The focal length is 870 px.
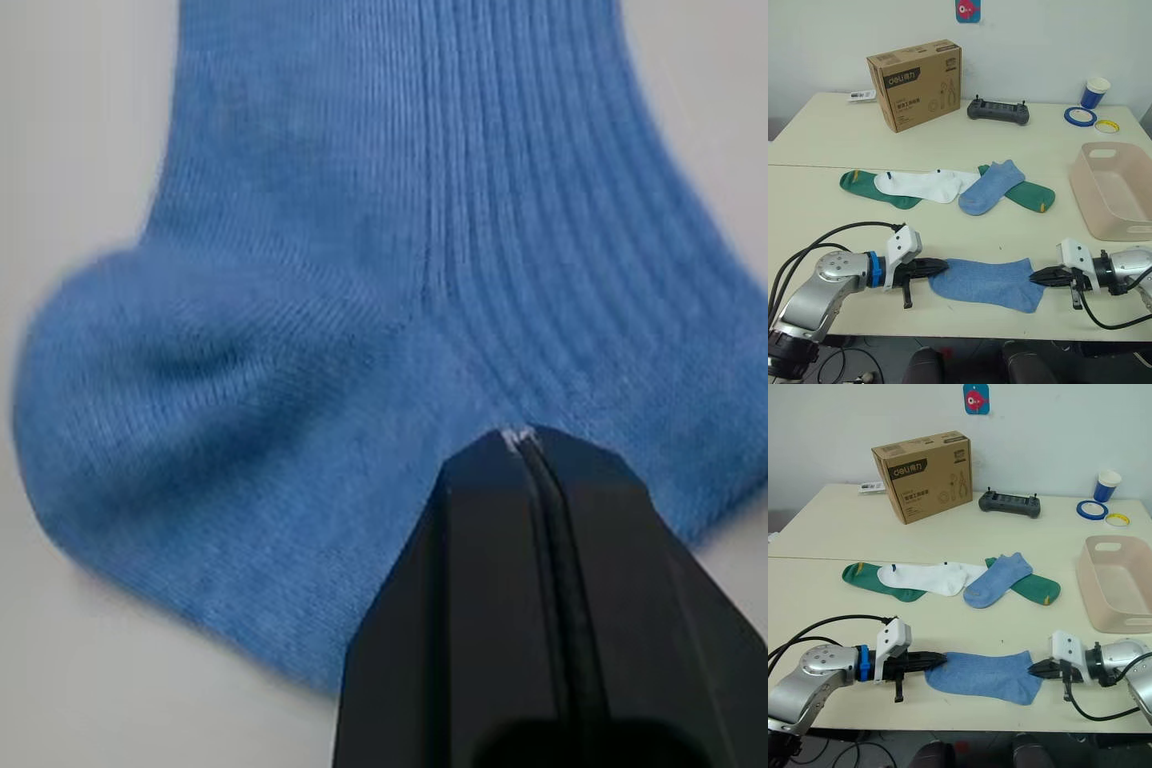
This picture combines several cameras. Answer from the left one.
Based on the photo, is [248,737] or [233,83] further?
[233,83]

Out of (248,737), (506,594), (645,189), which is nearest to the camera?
(506,594)

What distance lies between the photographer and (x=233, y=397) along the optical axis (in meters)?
0.111

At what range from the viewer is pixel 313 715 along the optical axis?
0.328 feet

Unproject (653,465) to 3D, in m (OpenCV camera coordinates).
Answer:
(0.033, 0.010, 0.104)

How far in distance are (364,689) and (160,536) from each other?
53mm

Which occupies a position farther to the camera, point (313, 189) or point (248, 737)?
point (313, 189)

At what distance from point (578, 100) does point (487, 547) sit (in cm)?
9.0

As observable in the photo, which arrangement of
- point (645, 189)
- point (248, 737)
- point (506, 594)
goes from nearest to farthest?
point (506, 594)
point (248, 737)
point (645, 189)

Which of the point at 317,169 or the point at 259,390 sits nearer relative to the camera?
the point at 259,390

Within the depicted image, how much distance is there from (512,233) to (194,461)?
5.4 centimetres

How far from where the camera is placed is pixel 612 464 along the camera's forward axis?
0.086 m

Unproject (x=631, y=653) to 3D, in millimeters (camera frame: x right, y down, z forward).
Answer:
(18, 19, 60)

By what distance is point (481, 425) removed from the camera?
4.28 inches

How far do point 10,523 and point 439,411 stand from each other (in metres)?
0.059

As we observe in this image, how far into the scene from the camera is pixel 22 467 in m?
0.114

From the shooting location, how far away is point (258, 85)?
0.475 ft

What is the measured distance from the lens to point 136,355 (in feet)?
0.369

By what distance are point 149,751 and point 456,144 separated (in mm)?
93

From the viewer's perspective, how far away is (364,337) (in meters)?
0.118

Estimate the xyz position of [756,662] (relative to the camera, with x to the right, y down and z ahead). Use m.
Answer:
(0.027, 0.021, 0.062)

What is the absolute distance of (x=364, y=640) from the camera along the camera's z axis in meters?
0.067
